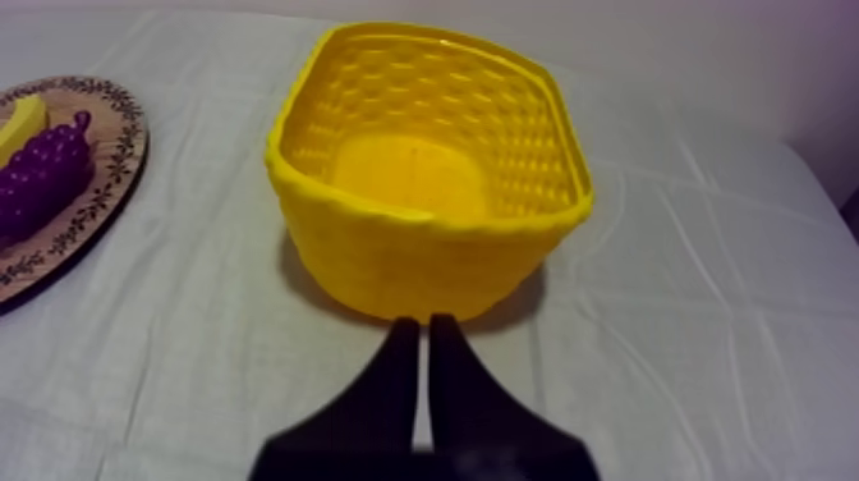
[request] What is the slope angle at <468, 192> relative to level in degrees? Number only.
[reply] 1
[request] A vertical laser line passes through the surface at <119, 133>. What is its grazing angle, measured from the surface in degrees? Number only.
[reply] 85
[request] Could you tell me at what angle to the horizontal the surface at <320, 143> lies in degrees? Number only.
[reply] 77
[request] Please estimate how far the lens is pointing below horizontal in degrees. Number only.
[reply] 47
